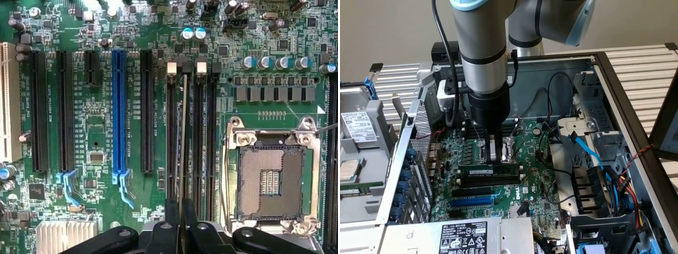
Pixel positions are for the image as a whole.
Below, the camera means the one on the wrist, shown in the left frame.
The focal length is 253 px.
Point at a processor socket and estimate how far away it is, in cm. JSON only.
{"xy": [272, 183], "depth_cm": 19.7}
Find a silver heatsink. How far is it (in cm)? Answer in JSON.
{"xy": [65, 238], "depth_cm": 19.3}
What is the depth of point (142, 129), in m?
0.192
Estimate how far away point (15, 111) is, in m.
0.187
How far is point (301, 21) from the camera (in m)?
0.191
